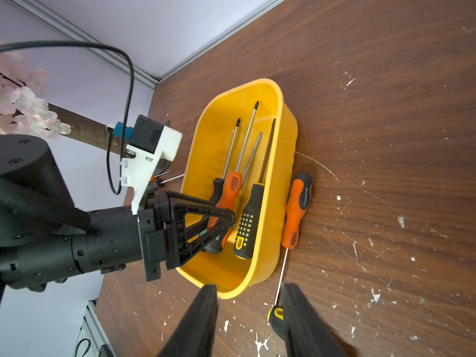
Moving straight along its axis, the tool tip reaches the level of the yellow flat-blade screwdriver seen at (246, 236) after 0.14 m.
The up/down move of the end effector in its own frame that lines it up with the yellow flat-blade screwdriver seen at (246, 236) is 0.09 m down.
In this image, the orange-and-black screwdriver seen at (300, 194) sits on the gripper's right.
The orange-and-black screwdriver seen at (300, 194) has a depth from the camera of 0.23 m.
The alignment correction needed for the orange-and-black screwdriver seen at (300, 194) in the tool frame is 0.07 m right and 0.03 m down.
